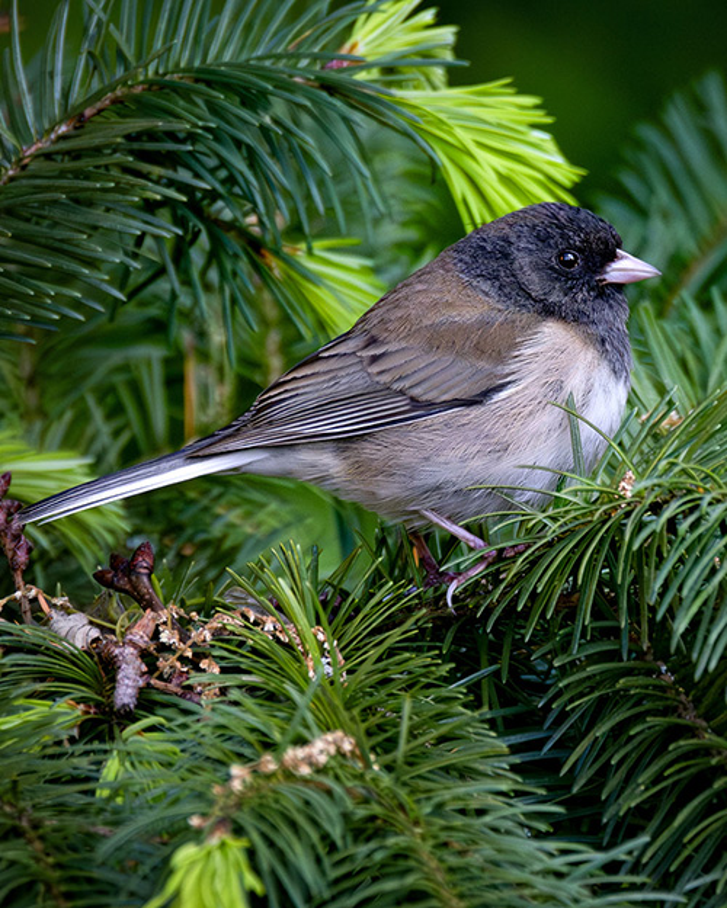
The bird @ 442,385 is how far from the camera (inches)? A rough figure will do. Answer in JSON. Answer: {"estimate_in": 12}
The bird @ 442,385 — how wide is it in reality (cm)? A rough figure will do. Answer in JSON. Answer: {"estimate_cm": 6}
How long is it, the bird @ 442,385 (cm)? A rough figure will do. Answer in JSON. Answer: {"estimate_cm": 14}
